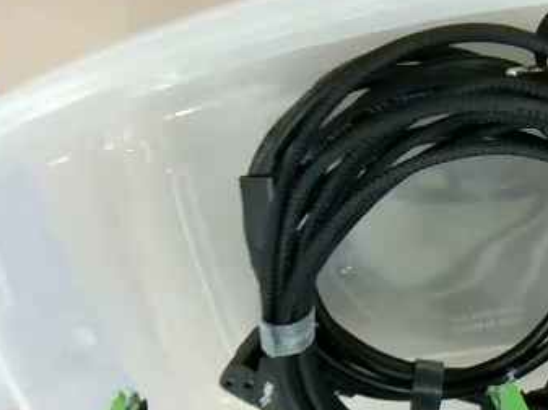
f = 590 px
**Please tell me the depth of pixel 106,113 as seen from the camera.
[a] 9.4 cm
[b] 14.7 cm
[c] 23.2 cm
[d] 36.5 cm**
[c]

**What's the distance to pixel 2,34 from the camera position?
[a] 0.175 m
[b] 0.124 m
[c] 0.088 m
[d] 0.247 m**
[d]

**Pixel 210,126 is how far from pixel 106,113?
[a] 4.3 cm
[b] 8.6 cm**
[a]

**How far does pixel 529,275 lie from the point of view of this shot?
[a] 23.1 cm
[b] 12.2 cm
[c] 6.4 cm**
[a]

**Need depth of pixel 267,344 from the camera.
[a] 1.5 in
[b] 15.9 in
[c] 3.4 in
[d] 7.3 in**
[d]

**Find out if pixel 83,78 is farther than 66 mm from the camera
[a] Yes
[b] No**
[a]

